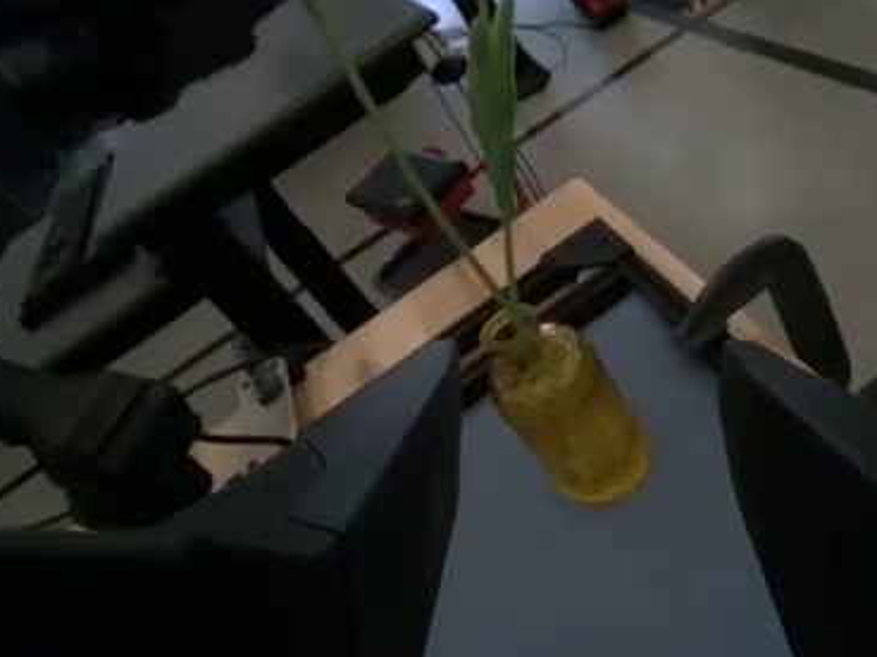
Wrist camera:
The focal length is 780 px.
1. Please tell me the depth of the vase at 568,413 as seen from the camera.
~41.9 cm
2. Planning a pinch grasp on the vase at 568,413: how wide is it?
~6.1 cm
